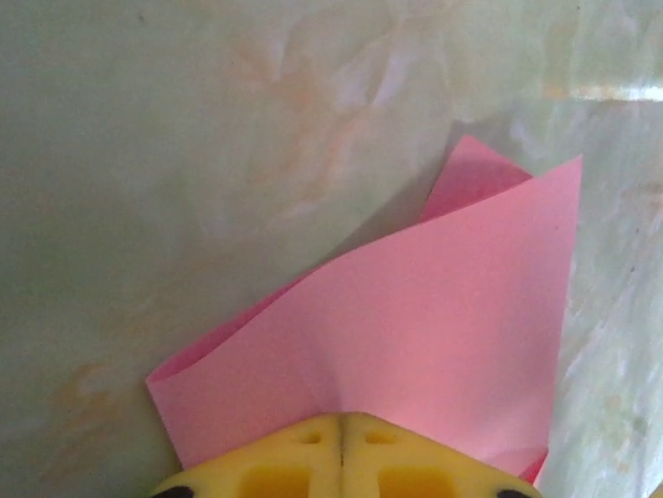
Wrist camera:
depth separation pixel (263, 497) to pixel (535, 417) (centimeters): 9
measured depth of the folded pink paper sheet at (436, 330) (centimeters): 11
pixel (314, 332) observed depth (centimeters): 8
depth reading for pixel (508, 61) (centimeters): 11
